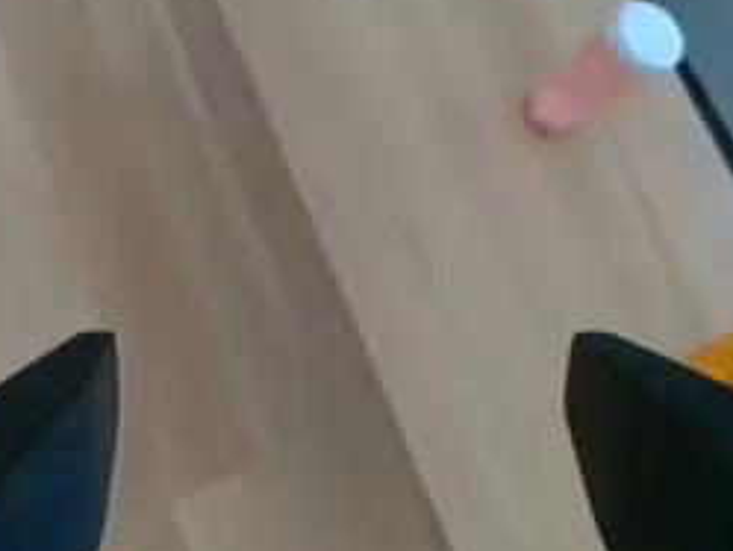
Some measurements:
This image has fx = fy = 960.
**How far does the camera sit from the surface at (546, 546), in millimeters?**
approx. 326 mm

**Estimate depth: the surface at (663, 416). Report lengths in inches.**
approx. 3.5 in

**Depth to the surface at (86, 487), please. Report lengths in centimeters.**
approx. 9.4 cm

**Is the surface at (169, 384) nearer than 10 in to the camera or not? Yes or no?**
no

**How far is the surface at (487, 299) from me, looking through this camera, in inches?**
approx. 13.7 in

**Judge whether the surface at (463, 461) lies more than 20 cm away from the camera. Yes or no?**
yes

